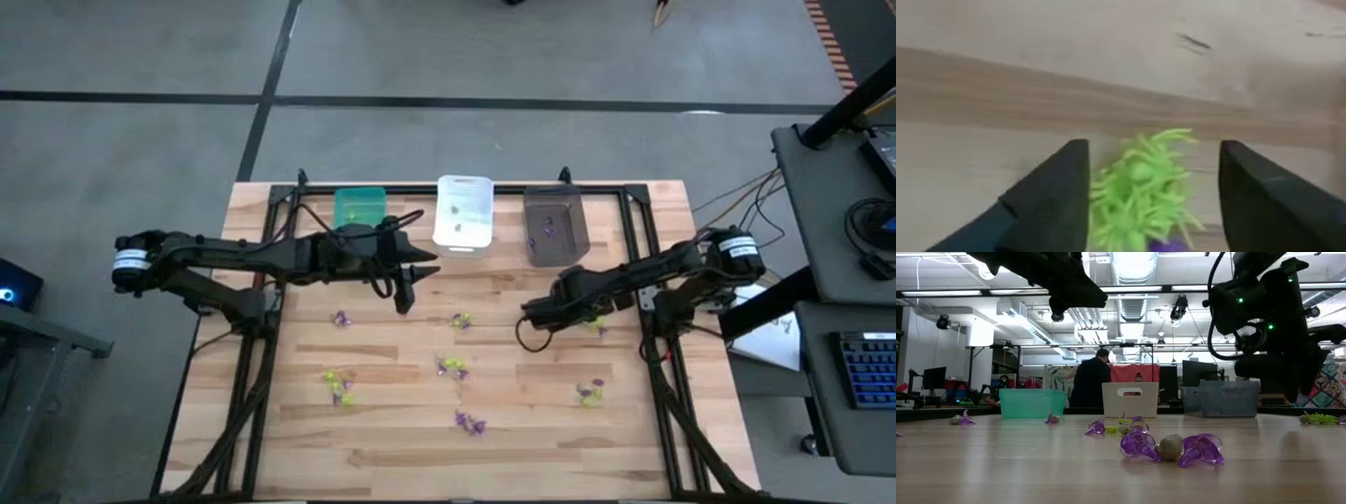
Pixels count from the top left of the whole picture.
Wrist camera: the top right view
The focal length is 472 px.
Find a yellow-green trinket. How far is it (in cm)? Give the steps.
Pixel: (1144, 189)
Edge pixels: (1138, 136), (1147, 245)
Size in pixels = sqrt((1147 - 1138)^2 + (245 - 136)^2) = 109 px
Real size ≈ 3.8 cm
Depth = focal length * real size / size in pixels = 472 * 3.8 / 109 = 16.5 cm
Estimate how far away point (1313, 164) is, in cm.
18.5
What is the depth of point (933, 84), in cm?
12.7
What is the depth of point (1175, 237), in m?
0.164
